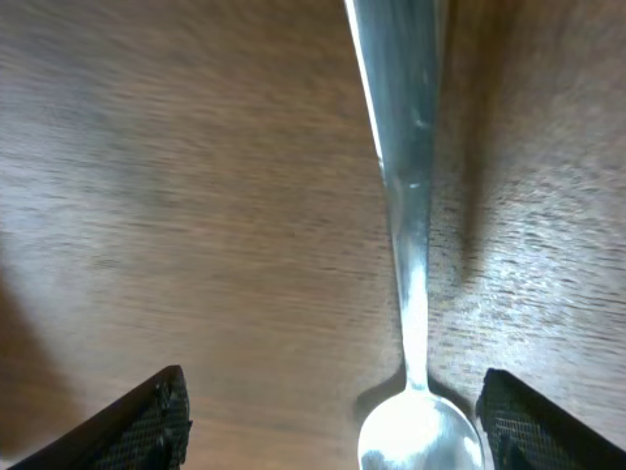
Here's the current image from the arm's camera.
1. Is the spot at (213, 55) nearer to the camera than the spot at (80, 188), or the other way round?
The spot at (213, 55).
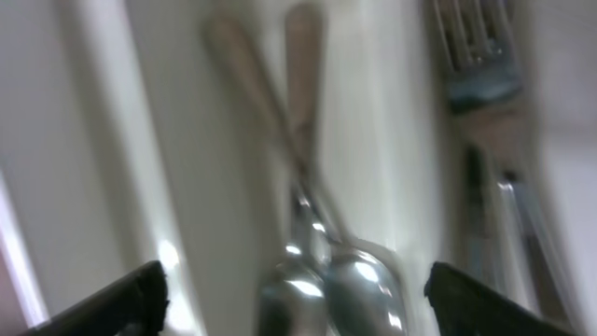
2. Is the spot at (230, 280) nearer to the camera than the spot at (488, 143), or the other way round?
The spot at (488, 143).
